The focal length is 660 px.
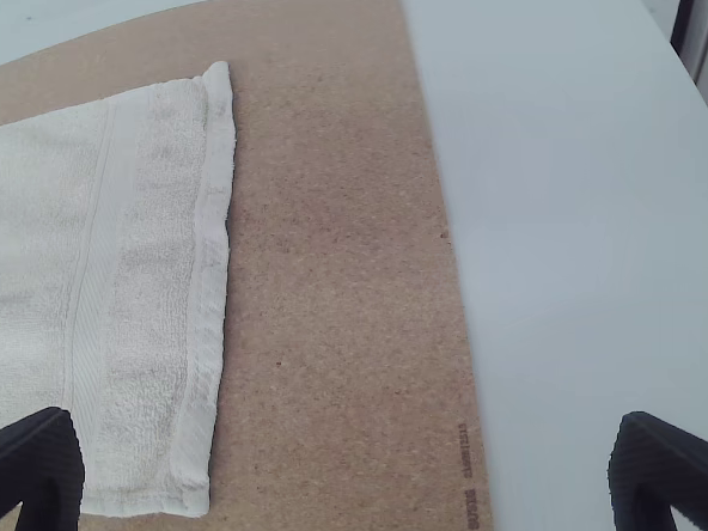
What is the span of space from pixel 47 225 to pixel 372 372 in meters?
0.21

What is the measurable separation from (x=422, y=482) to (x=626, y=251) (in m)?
0.15

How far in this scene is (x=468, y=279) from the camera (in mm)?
303

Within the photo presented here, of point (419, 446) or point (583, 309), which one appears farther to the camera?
point (583, 309)

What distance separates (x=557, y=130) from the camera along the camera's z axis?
0.34 meters

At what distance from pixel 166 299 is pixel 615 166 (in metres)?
0.24

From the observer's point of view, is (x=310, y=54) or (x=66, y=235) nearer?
(x=66, y=235)

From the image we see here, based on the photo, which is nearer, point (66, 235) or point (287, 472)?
point (287, 472)

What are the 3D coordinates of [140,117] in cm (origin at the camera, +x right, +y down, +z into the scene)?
(-13.3, -9.3, 38.3)

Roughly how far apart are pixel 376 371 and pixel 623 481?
0.20m

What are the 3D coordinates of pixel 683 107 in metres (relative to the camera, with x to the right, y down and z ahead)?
(0.202, -0.099, 0.346)

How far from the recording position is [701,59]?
2.797 ft

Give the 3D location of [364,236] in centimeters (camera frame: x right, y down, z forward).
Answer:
(0.5, -1.4, 32.1)

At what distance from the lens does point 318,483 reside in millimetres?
261

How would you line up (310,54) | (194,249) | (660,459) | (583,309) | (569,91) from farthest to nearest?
(310,54), (569,91), (194,249), (583,309), (660,459)

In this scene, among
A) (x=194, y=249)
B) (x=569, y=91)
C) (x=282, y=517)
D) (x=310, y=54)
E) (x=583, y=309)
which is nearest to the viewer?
(x=282, y=517)

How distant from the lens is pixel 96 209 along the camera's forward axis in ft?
1.15

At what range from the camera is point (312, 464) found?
266 mm

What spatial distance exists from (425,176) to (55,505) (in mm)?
274

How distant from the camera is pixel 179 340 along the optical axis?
30.0cm

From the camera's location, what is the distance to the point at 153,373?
0.958 ft

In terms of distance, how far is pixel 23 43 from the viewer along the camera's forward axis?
1.535ft

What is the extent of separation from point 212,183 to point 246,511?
17.5cm
